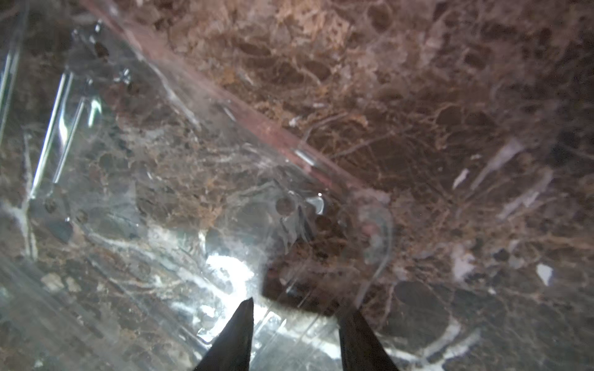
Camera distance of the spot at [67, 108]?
111 mm
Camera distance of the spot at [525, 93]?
80 mm
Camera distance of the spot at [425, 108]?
86 mm
